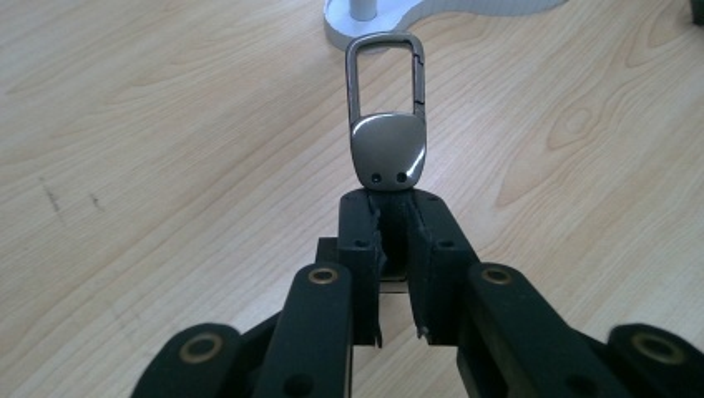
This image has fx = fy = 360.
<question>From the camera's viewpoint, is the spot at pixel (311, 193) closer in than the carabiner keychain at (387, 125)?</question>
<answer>No</answer>
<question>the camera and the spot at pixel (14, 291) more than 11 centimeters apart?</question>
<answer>Yes</answer>
